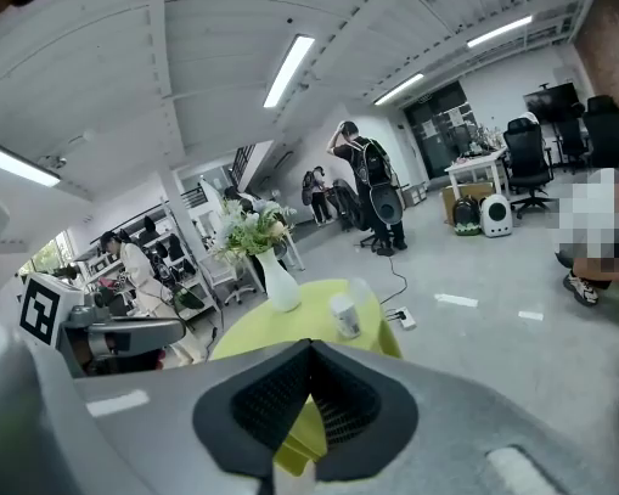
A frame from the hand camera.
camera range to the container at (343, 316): 33 cm.
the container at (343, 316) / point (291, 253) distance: 313 cm.
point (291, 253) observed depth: 344 cm.
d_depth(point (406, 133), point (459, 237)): 237 cm.
